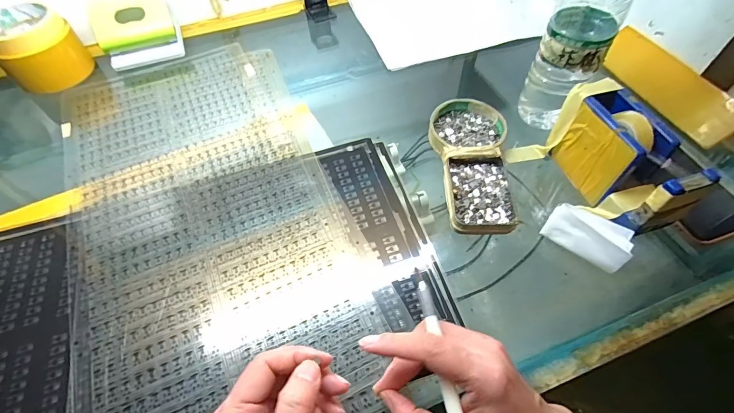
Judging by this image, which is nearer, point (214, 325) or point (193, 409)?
point (193, 409)

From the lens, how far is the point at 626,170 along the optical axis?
32.1 cm

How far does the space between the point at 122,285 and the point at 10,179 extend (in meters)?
0.57

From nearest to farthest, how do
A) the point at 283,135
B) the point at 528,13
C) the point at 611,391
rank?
1. the point at 283,135
2. the point at 528,13
3. the point at 611,391

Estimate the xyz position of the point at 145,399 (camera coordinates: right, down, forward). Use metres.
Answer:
(-0.169, 0.147, 0.281)

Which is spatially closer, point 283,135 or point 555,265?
point 283,135

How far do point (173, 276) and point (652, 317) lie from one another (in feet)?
1.38

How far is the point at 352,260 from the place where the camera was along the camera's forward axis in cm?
34.2

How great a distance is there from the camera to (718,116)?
41.0cm

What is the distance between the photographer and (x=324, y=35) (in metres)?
0.65

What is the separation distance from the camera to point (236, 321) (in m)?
0.31

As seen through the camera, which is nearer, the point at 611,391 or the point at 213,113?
the point at 213,113

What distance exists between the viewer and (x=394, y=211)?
0.37m

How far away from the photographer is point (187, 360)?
295mm

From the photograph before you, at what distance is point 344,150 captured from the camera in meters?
0.42

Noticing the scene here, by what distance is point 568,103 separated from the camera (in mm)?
364

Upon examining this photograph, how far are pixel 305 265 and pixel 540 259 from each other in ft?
1.14

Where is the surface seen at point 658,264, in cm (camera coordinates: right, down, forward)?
(40.9, 8.1, 51.9)

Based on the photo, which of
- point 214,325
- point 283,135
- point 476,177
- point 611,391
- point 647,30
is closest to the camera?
point 214,325

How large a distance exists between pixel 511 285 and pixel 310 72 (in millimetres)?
557

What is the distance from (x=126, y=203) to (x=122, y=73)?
0.26 m

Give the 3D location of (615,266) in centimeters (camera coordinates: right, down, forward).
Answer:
(21.3, 5.2, 31.7)

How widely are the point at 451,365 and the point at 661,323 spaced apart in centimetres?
21.6
